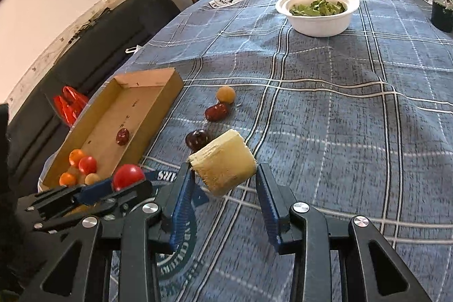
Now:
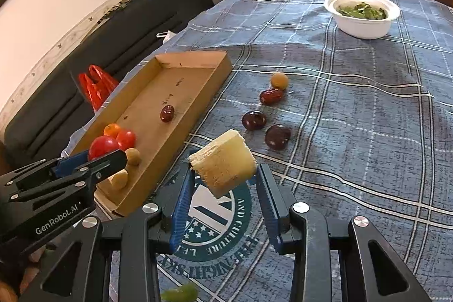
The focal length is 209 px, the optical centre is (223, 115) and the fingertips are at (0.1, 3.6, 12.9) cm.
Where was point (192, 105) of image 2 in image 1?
[140, 128]
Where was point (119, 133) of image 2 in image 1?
[81, 159]
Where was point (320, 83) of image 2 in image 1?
[268, 92]
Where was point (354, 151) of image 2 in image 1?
[303, 166]
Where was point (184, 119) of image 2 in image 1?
[133, 142]
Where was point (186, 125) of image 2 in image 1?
[137, 148]
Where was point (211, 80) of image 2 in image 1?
[159, 100]
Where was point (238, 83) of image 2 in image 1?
[188, 100]
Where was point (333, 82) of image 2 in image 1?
[284, 89]
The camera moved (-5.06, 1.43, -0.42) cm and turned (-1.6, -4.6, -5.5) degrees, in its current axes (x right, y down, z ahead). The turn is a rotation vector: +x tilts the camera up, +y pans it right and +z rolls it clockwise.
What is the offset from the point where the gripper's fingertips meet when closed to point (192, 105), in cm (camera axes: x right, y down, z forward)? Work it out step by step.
In image 1: (140, 128)
Lens distortion: too large to triangulate
Depth by eye ≈ 28.5 cm
Right of the camera = (x − centre x) × depth ÷ focal length = (192 − 223) × 28.5 ÷ 209 = -4.2 cm
Down from the camera = (y − centre y) × depth ÷ focal length = (105 − 115) × 28.5 ÷ 209 = -1.4 cm
Offset = (right, down, depth) − fingertips = (-4.2, -1.4, 28.5) − (0.1, 3.6, 12.9) = (-4.3, -5.0, 15.6) cm
Is that point where the fingertips would close? no
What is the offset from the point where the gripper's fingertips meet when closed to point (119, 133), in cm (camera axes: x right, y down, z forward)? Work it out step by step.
In image 1: (81, 159)
Lens distortion: too large to triangulate
Depth by eye ≈ 30.7 cm
Right of the camera ≈ -16.8 cm
Down from the camera ≈ 3.0 cm
Offset = (right, down, depth) − fingertips = (-16.8, 3.0, 30.7) − (0.1, 3.6, 12.9) = (-16.9, -0.6, 17.8) cm
Is that point where the fingertips would close? no
